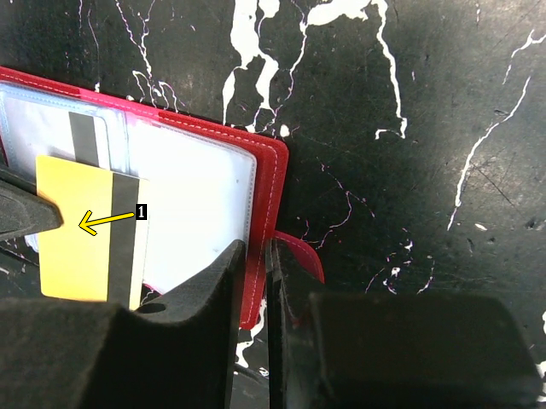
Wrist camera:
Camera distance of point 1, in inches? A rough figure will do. 7
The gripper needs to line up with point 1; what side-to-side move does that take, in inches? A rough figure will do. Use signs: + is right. -3
